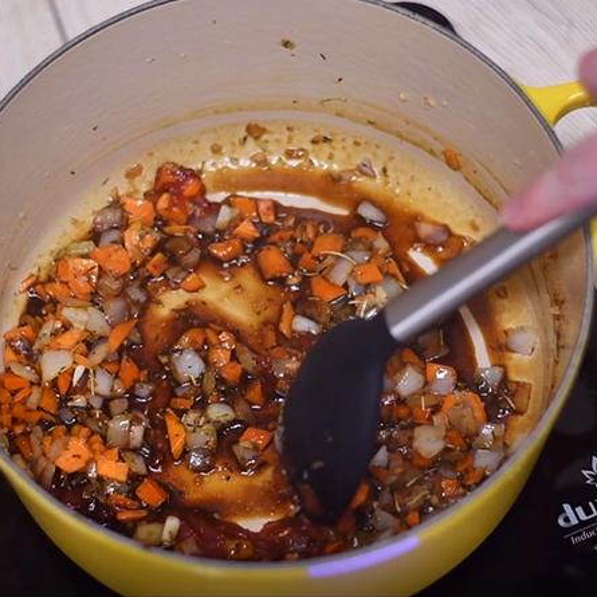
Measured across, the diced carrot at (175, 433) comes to 0.3 in.
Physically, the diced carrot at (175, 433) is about 0.8 in in length.
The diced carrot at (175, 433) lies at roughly 26.0 in from the camera.
